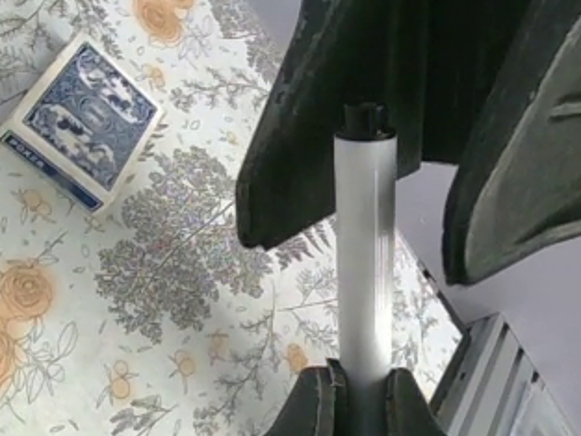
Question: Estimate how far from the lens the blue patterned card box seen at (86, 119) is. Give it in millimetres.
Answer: About 448 millimetres.

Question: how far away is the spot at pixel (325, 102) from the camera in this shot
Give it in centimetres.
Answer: About 14.8 centimetres.

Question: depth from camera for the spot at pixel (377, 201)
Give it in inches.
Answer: I'd estimate 5.0 inches.

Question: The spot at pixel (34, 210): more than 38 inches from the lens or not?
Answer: no

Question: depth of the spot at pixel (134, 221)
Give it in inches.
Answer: The spot at pixel (134, 221) sits about 18.4 inches away.

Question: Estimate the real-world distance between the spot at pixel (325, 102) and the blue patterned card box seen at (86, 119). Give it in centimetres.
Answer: About 32.4 centimetres, straight-line.

